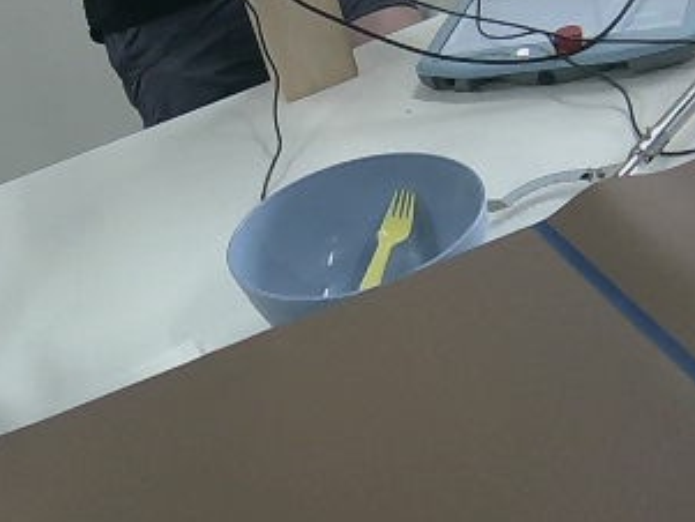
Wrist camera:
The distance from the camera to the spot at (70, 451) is 0.635 meters.
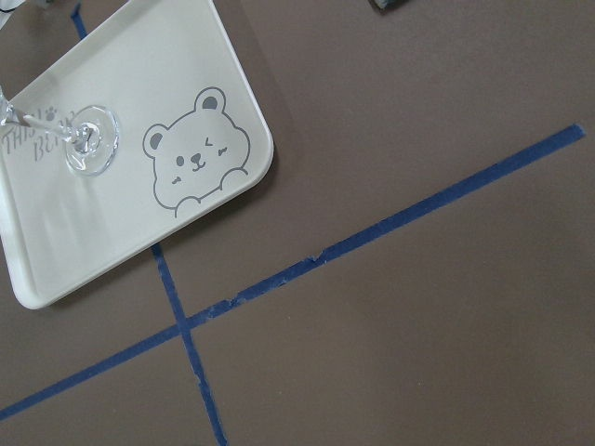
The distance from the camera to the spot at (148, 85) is 0.401 meters.
